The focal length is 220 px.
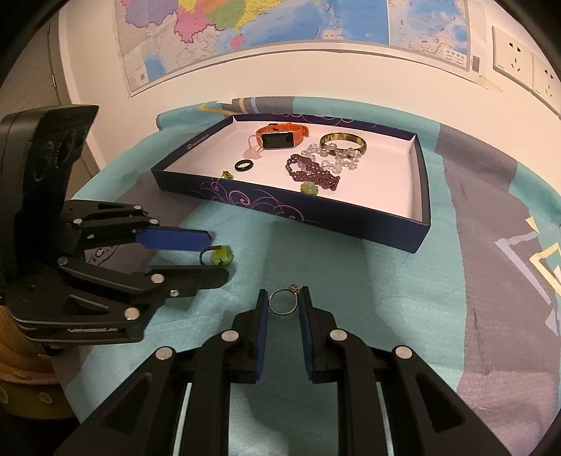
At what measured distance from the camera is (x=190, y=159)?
0.27 m

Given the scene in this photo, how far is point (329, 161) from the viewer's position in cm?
22.1

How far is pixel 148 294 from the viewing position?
8.7 cm

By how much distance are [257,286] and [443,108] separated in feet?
1.21

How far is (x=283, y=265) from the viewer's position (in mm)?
150

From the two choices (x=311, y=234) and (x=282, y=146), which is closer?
(x=311, y=234)

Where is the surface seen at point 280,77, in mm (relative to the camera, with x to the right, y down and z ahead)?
(-3, -301, 308)

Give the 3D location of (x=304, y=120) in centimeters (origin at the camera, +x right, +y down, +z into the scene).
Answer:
(3.4, -17.9, 27.9)

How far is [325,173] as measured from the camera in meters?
0.20

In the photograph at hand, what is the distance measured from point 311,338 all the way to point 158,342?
4.23 inches

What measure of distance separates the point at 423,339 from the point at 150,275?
16.1 cm

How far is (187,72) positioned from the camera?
1.181 ft

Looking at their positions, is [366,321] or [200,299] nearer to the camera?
[366,321]

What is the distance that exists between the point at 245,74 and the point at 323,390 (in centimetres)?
48.3

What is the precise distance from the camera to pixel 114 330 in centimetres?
6.5

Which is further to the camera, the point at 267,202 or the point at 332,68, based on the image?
the point at 332,68

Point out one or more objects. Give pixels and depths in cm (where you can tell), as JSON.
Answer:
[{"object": "green bead ring", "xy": [219, 255]}, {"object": "thin silver ring", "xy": [283, 303]}, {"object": "dark blue tray", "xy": [315, 214], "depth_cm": 16.0}]

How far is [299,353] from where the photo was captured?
4.30 inches
